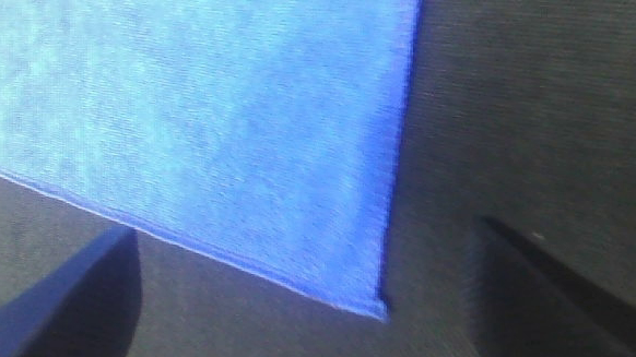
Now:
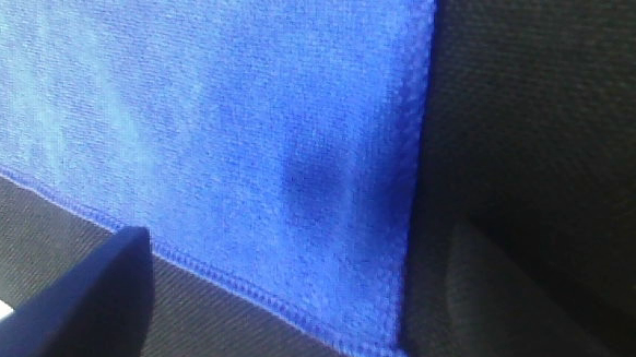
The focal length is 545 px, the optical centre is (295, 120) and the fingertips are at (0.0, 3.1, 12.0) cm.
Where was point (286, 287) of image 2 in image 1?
[291, 262]
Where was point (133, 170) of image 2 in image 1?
[163, 176]
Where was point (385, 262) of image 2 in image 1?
[371, 234]
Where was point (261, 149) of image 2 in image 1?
[278, 154]
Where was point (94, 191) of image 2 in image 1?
[122, 196]
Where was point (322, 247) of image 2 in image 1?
[323, 227]
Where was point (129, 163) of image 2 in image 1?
[159, 170]
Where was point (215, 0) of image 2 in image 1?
[251, 43]
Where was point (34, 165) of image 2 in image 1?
[62, 176]
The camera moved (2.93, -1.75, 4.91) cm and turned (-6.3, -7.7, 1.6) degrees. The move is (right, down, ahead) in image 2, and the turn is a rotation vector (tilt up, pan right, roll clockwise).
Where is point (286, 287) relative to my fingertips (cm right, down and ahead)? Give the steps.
In image 1: (291, 262)
Lens distortion: small
With the camera's turn undone = (291, 262) rotated by (6.3, 7.7, -1.6) degrees = (367, 199)
Shift in y = 199 − 287 = -88 px
Pixels from centre = 199 − 120 = 79 px
Depth = (focal length × move down − pixels from centre × move ahead) ÷ shift = (545 × (-1.75) − 79 × 4.91) ÷ (-88) = (-953.75 − 387.89) ÷ (-88) = -1341.64 ÷ (-88) = 15.2 cm
Right of the camera = (x − centre x) × depth ÷ focal length = (286 − 295) × 15.2 ÷ 545 = -0.3 cm
Down from the camera = (y − centre y) × depth ÷ focal length = (287 − 120) × 15.2 ÷ 545 = 4.7 cm
Offset = (right, down, depth) − fingertips = (-0.3, 4.7, 15.2) − (0.0, 3.1, 12.0) = (-0.3, 1.6, 3.2) cm
Between the fingers? no
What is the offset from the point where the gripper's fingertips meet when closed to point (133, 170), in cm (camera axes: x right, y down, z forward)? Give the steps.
In image 1: (163, 176)
Lens distortion: small
With the camera's turn undone = (163, 176) rotated by (6.3, 7.7, -1.6) degrees = (240, 118)
Shift in x = 240 − 133 = 107 px
Pixels from centre = 240 − 295 = -55 px
Depth = (focal length × move right − pixels from centre × move ahead) ÷ shift = (545 × 2.93 − (-55) × 4.91) ÷ 107 = (1596.85 − (-270.05)) ÷ 107 = 1866.9 ÷ 107 = 17.4 cm
Right of the camera = (x − centre x) × depth ÷ focal length = (133 − 295) × 17.4 ÷ 545 = -5.2 cm
Down from the camera = (y − centre y) × depth ÷ focal length = (170 − 120) × 17.4 ÷ 545 = 1.6 cm
Offset = (right, down, depth) − fingertips = (-5.2, 1.6, 17.4) − (0.0, 3.1, 12.0) = (-5.2, -1.5, 5.4) cm
Between the fingers? no
